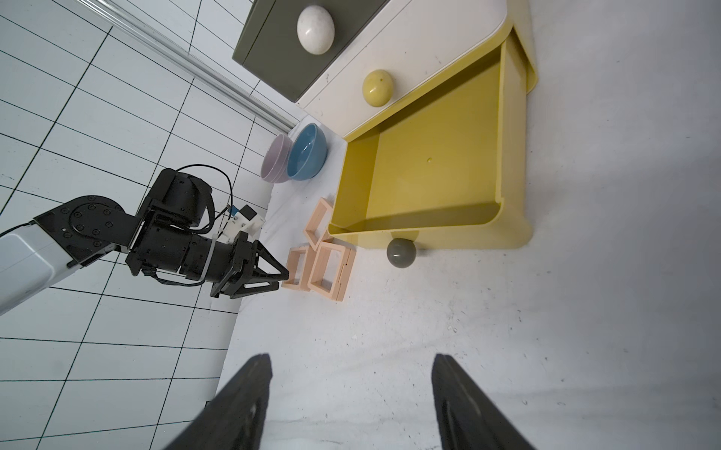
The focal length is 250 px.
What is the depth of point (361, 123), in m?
0.297
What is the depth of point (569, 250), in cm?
17.8
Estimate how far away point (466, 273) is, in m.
0.228
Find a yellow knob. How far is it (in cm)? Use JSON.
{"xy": [379, 81], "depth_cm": 22.4}
